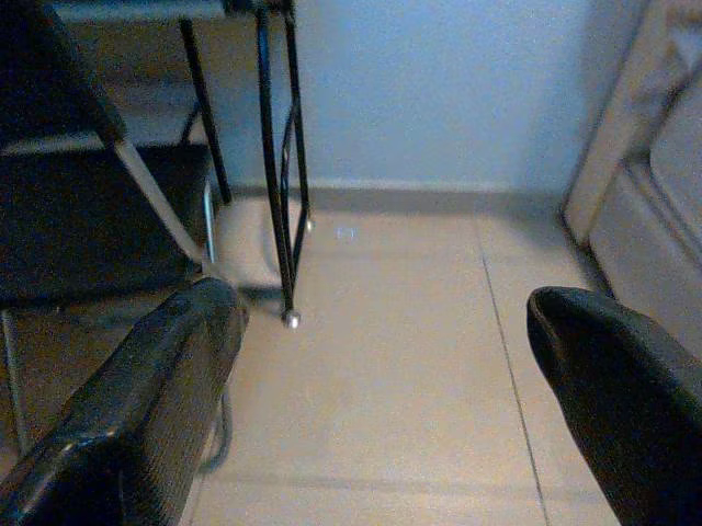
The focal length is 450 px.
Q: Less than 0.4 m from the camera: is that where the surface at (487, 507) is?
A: No
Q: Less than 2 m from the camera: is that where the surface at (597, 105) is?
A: Yes
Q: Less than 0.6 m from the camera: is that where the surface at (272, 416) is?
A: No
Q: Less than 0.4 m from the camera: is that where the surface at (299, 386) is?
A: No
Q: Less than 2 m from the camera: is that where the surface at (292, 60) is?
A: Yes
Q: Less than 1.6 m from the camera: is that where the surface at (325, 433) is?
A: Yes
